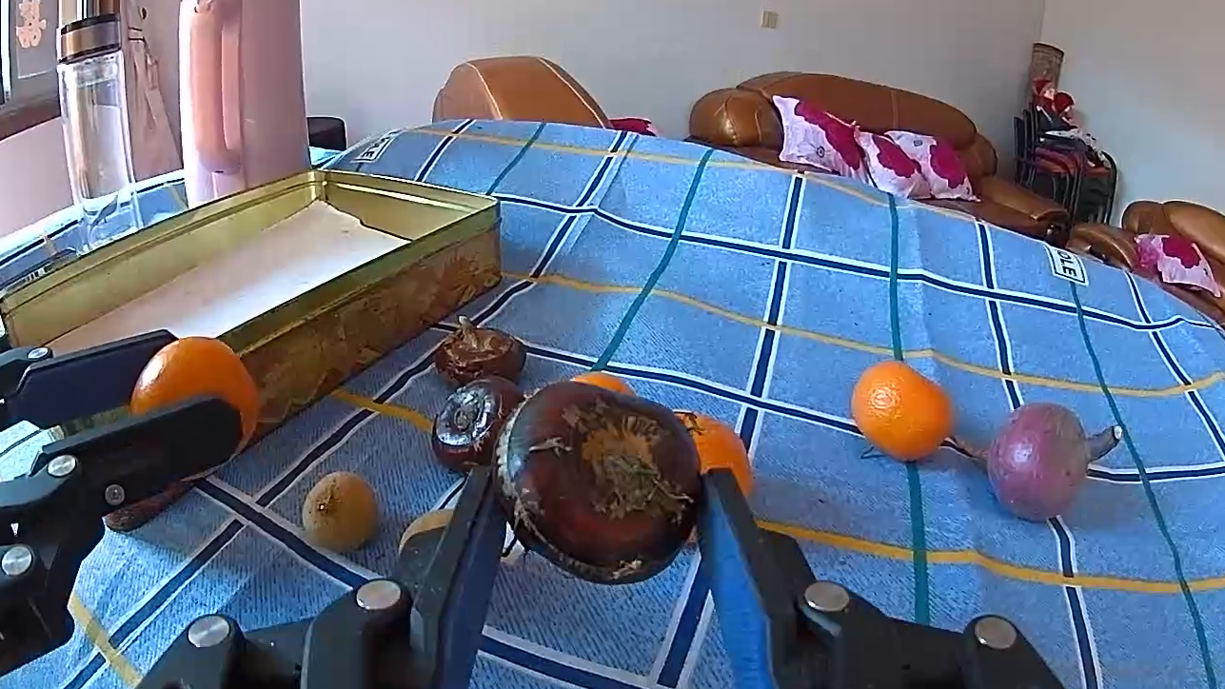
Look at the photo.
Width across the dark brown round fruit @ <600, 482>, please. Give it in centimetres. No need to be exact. About 4 centimetres
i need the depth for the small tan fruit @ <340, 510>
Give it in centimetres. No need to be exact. About 17 centimetres
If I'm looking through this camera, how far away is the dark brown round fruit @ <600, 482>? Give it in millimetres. About 101 millimetres
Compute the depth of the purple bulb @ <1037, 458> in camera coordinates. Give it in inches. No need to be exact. About 7 inches
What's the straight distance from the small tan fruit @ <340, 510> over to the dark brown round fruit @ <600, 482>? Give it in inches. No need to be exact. About 4 inches
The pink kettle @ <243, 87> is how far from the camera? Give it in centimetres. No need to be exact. About 41 centimetres
